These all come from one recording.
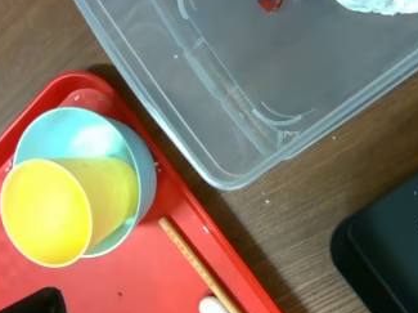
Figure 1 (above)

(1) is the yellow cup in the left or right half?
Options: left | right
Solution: left
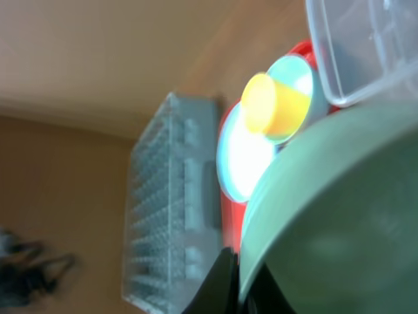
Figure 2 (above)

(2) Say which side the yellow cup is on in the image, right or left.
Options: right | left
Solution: right
